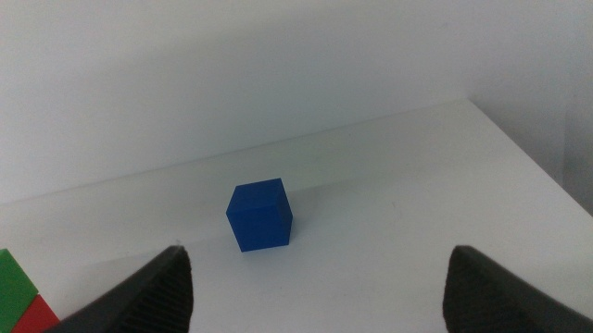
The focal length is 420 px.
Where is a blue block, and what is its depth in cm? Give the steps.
Location: (258, 211)
Endpoints: (253, 183), (265, 247)
Apparent size = sqrt((265 - 253)^2 + (247 - 183)^2) = 65 px
Physical size ≈ 6.6 cm
Distance = focal length * physical size / apparent size = 420 * 6.6 / 65 = 42.6 cm
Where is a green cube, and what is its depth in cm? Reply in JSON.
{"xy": [17, 288], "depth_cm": 33.8}
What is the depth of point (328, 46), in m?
0.589
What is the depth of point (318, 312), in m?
0.342
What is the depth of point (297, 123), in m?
0.648
